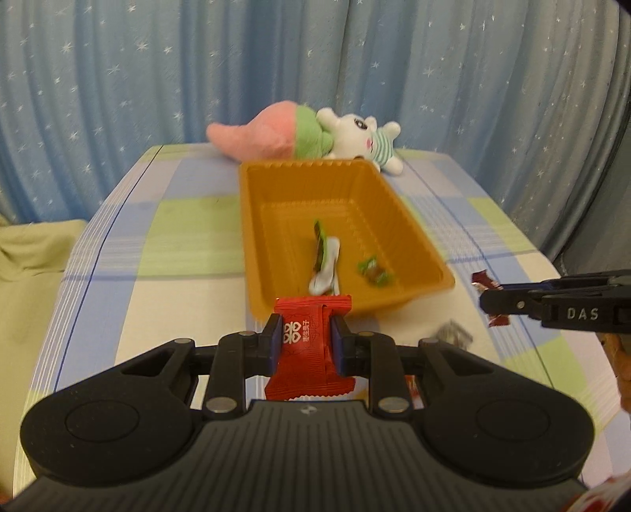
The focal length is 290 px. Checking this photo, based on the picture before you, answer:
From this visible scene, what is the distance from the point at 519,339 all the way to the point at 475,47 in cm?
80.4

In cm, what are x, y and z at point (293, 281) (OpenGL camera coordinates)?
(-1.8, -3.9, -35.5)

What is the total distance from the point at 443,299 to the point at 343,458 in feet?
1.160

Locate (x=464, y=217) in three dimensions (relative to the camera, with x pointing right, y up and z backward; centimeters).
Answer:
(29.2, 5.9, -49.6)

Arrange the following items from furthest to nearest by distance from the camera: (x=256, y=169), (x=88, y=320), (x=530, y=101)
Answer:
(x=530, y=101)
(x=256, y=169)
(x=88, y=320)

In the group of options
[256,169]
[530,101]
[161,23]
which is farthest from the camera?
[530,101]

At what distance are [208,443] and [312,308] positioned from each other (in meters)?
0.109

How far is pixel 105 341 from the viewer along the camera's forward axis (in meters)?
0.266

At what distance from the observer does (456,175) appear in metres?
0.628

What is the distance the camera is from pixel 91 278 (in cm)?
32.6

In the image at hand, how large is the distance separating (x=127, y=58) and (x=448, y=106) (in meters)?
0.853

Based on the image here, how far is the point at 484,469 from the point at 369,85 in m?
0.822

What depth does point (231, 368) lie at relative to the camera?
77 mm

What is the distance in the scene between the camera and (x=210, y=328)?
302mm

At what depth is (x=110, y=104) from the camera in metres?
0.580

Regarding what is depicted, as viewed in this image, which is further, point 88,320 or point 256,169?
point 256,169

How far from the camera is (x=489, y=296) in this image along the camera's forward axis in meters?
0.192

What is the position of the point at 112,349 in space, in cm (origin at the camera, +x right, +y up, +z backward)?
(-21.7, -11.1, -26.1)

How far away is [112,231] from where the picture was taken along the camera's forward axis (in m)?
0.395

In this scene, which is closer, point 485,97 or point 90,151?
point 90,151

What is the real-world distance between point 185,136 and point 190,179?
0.244m

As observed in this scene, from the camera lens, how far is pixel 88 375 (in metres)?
0.231

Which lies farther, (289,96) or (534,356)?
(289,96)
